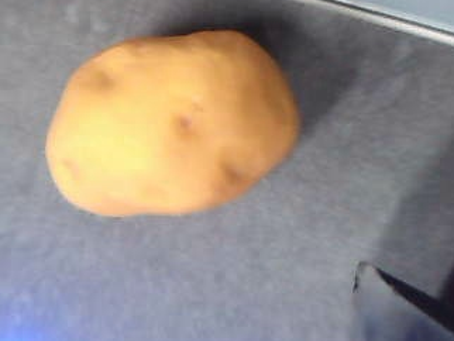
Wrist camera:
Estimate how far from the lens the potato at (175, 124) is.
19.9 centimeters
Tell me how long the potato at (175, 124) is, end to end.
8.8 centimeters
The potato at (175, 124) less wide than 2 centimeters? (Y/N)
N
